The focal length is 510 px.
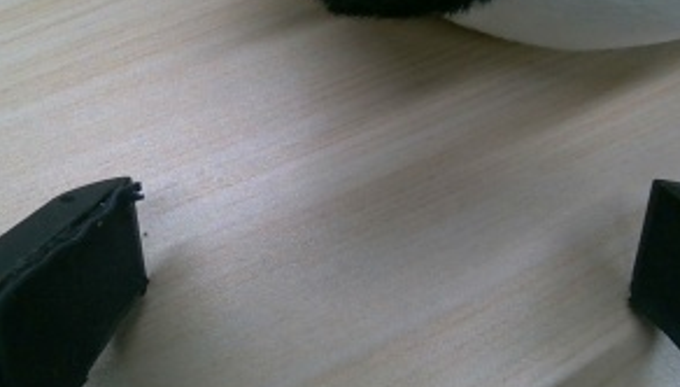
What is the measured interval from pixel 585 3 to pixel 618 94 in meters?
0.05

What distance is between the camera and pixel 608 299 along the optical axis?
0.10 m

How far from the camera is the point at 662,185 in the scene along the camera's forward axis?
7.9 centimetres

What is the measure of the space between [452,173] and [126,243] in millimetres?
66

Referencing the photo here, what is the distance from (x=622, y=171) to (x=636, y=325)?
33mm

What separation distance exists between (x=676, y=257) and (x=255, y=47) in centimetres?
9.7

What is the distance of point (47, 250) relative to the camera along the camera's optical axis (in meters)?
0.07

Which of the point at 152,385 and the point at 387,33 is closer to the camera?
the point at 152,385

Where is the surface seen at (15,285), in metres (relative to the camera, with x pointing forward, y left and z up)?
(0.059, 0.038, -0.011)

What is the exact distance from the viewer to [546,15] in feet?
0.27

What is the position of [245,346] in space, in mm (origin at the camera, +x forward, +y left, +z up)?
(95, 18, -28)

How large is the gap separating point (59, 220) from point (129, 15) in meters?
0.07

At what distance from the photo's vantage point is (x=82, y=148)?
0.11 meters

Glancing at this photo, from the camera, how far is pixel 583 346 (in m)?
0.10

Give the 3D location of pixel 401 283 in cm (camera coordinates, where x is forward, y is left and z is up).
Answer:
(10.0, -1.2, -1.7)

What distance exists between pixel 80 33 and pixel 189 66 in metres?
0.03

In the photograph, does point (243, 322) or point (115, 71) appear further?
point (115, 71)

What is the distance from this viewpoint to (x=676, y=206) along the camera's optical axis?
76 millimetres

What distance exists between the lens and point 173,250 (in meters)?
0.10

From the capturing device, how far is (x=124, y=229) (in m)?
0.08

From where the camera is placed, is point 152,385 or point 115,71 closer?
point 152,385
